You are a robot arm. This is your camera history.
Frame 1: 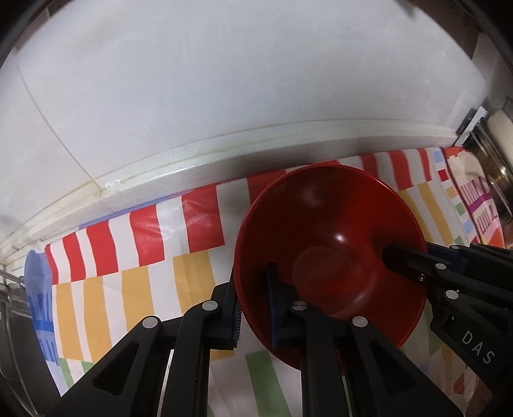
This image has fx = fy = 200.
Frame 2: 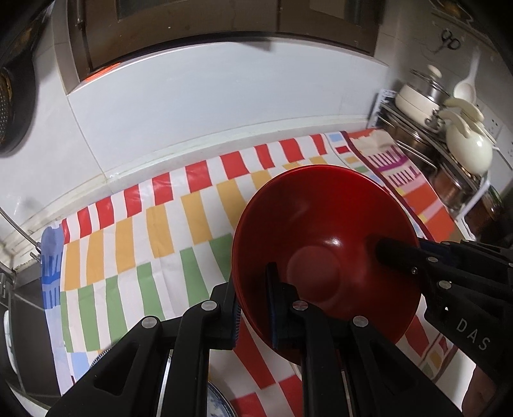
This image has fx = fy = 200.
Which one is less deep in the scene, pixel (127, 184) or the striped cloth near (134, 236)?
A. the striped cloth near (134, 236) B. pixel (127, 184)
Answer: A. the striped cloth near (134, 236)
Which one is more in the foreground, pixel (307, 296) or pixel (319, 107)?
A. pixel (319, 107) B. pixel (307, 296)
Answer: B. pixel (307, 296)
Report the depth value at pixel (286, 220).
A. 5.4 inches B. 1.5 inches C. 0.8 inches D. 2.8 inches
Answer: A. 5.4 inches
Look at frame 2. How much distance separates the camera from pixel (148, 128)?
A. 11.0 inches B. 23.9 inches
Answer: A. 11.0 inches
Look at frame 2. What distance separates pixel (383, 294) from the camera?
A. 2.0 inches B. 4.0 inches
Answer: B. 4.0 inches
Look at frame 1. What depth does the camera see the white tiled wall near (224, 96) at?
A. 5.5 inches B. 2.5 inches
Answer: A. 5.5 inches
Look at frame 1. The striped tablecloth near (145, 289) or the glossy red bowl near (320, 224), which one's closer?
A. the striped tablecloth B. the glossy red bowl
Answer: B. the glossy red bowl
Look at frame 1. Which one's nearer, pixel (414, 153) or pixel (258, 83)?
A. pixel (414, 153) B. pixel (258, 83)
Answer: B. pixel (258, 83)
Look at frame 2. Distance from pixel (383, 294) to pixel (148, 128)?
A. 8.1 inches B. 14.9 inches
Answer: B. 14.9 inches
